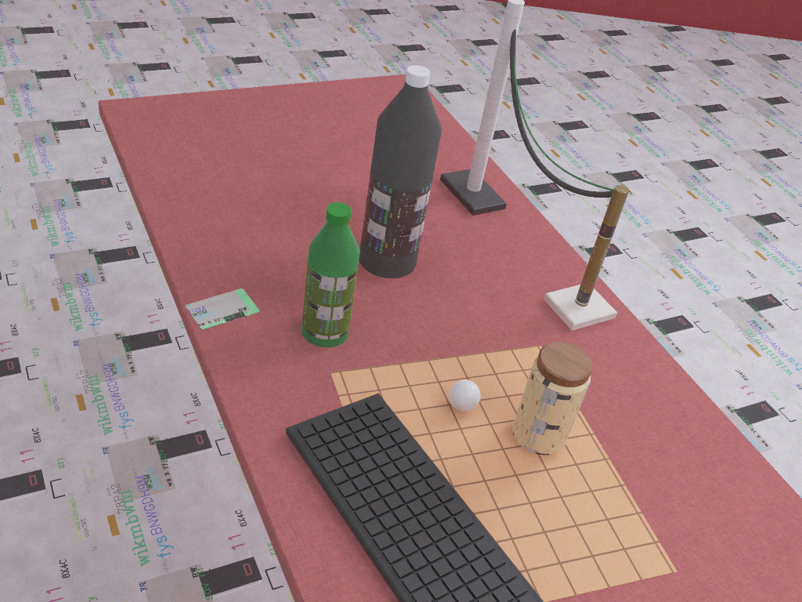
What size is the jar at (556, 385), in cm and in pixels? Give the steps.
Physical size ≈ 14.2 cm
Endpoints: (534, 452), (570, 344)
Size in the image = sqrt((570 - 534)^2 + (452 - 344)^2) = 114 px
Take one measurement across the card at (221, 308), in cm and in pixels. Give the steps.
Physical size ≈ 8.2 cm
Endpoints: (194, 317), (251, 299)
Size in the image = sqrt((251 - 194)^2 + (317 - 299)^2) = 60 px
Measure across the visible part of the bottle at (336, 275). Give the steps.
Physical size ≈ 6.2 cm
Endpoints: (307, 271), (356, 278)
Size in the image = sqrt((356 - 307)^2 + (278 - 271)^2) = 49 px
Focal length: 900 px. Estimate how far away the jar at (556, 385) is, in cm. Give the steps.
Depth = focal length * physical size / size in the image = 900 * 14.2 / 114 = 112.1 cm
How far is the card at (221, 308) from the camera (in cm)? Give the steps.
Depth = focal length * physical size / size in the image = 900 * 8.2 / 60 = 123.0 cm
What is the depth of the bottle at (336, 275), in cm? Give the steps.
Depth = focal length * physical size / size in the image = 900 * 6.2 / 49 = 113.9 cm
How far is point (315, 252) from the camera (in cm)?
110.6
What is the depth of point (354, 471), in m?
1.019
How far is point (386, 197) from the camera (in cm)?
123.2
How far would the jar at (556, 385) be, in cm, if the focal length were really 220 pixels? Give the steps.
Depth = focal length * physical size / size in the image = 220 * 14.2 / 114 = 27.4 cm
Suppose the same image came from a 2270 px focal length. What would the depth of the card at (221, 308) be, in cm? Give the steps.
Depth = focal length * physical size / size in the image = 2270 * 8.2 / 60 = 310.2 cm
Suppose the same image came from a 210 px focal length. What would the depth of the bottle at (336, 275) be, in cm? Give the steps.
Depth = focal length * physical size / size in the image = 210 * 6.2 / 49 = 26.6 cm
